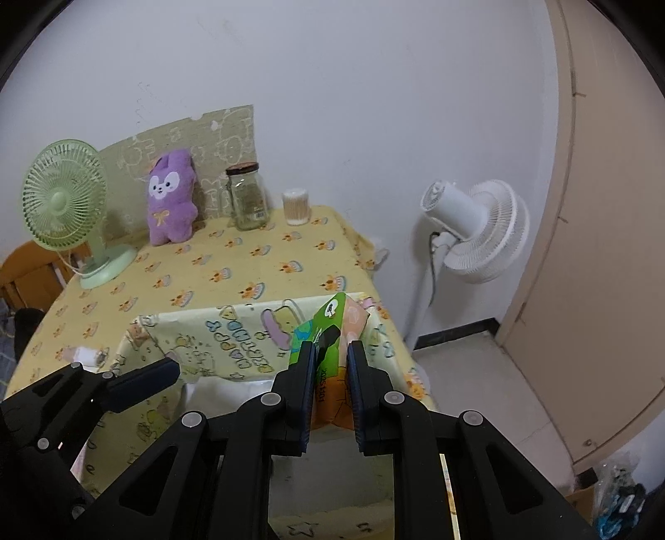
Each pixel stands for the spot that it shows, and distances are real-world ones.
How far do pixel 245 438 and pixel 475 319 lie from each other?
4.157 ft

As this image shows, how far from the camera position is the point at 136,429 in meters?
0.122

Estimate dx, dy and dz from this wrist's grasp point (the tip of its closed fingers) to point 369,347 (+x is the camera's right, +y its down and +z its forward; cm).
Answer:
(2.4, 0.4, 3.3)

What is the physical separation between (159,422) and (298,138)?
1.976ft

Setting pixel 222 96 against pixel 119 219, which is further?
pixel 119 219

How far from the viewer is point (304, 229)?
517 millimetres

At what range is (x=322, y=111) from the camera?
50.4cm

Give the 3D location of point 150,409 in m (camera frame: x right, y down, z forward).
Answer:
(-0.146, 0.102, 0.152)

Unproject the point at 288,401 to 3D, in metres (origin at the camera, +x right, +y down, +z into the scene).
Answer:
(-0.014, 0.039, 0.078)

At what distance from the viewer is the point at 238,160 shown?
535mm

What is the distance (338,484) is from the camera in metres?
0.145

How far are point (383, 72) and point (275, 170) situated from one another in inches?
14.79

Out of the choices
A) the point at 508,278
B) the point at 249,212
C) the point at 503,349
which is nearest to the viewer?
the point at 249,212

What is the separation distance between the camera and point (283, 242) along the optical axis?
0.472 meters

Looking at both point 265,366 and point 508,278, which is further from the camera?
point 508,278

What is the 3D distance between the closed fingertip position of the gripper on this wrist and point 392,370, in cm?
3.6

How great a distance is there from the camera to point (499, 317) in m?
1.099

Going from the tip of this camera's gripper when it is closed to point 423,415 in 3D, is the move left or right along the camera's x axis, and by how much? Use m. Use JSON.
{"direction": "right", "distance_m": 0.027}

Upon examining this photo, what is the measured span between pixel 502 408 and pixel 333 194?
1.080m

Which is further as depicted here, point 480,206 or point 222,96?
point 480,206

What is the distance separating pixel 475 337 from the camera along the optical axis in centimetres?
116.3

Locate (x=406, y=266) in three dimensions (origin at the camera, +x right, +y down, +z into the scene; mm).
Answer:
(248, -58, 814)

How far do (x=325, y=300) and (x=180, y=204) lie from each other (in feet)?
1.559

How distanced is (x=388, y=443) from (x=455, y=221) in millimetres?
576

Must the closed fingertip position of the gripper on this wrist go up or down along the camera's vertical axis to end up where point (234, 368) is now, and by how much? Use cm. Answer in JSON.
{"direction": "down", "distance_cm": 3.5}

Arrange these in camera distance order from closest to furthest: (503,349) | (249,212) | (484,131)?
(249,212) < (484,131) < (503,349)

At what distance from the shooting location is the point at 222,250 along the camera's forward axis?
0.459 m
